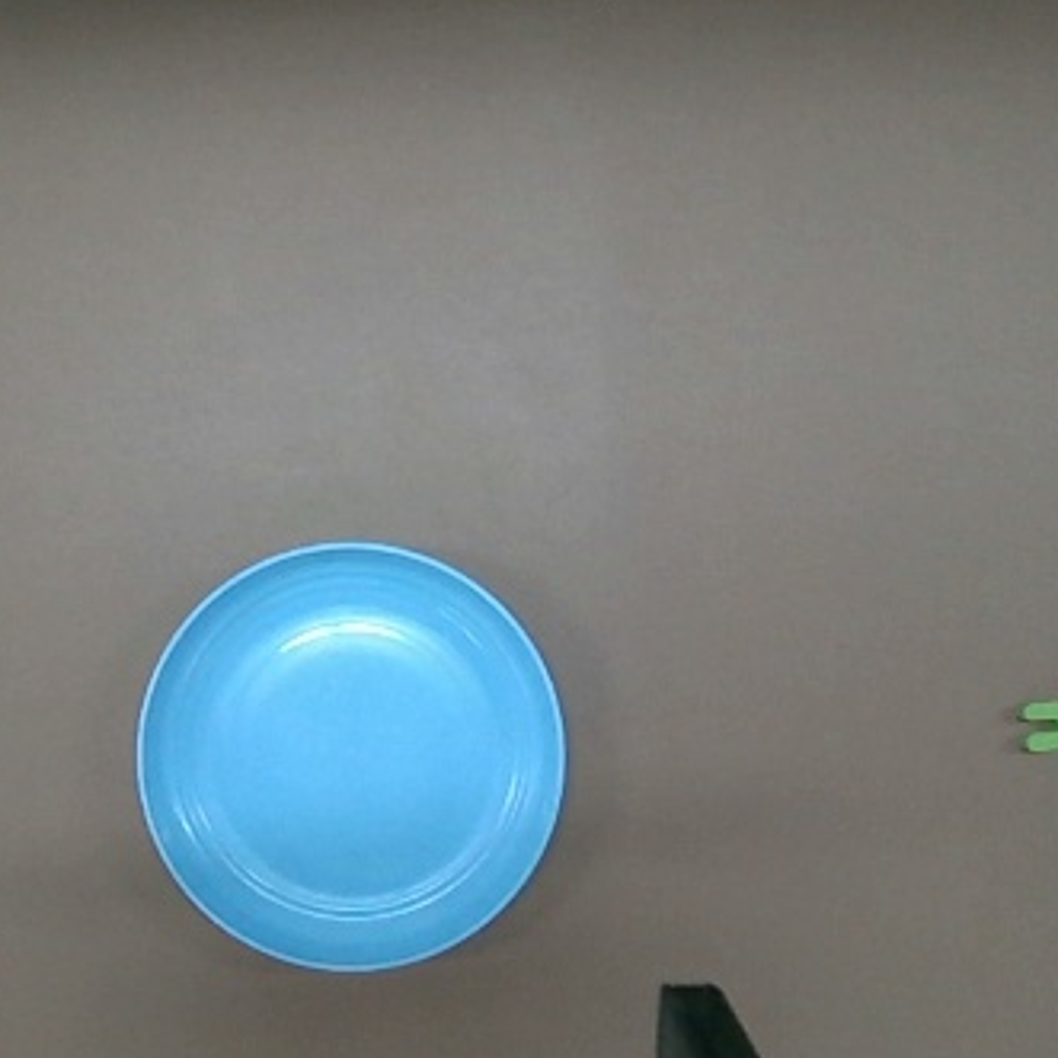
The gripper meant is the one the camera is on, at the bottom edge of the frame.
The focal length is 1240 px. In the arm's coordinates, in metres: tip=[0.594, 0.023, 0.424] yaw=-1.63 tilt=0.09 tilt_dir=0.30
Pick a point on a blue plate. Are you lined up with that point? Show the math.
Blue plate: pixel (353, 720)
Going straight down, the gripper lands at: (383, 669)
Offset right in the picture ≈ -0.015 m
Offset up in the picture ≈ -0.024 m
Picture right, in the arm's axes = (cos(yaw), sin(yaw)) = (cos(-1.63), sin(-1.63)) = (-0.059, -0.998)
Picture up, in the arm's axes = (-sin(yaw), cos(yaw)) = (0.998, -0.059)
Move = offset right × picture right + offset up × picture up = -0.015 × (-0.059, -0.998) + (-0.024) × (0.998, -0.059) = (-0.023, 0.016) m
Goal = tip + move = (0.594, 0.023) + (-0.023, 0.016) = (0.571, 0.039) m
Length of the move = √((-0.023)² + 0.016²) = 0.028 m
Lined up (within 0.02 m)? 0.028 ≥ 0.02, so no
